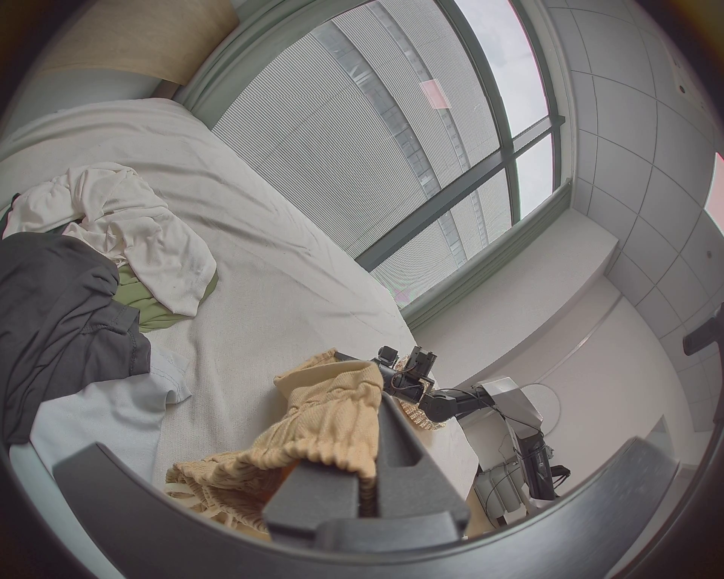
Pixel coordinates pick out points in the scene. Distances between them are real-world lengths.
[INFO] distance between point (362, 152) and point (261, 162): 583mm.
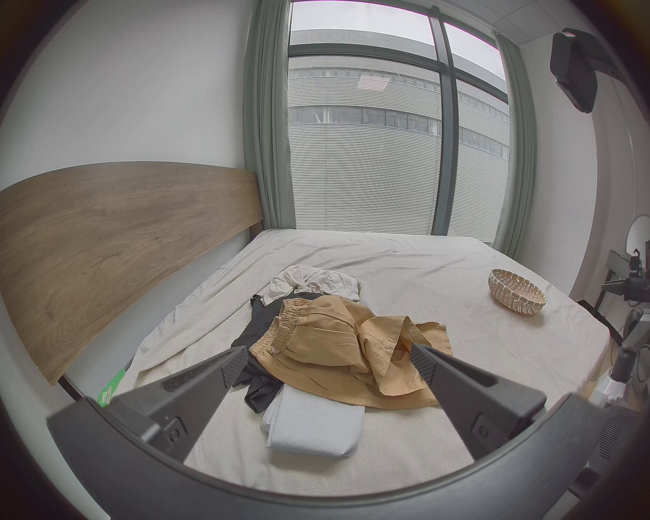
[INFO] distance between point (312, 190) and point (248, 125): 733mm.
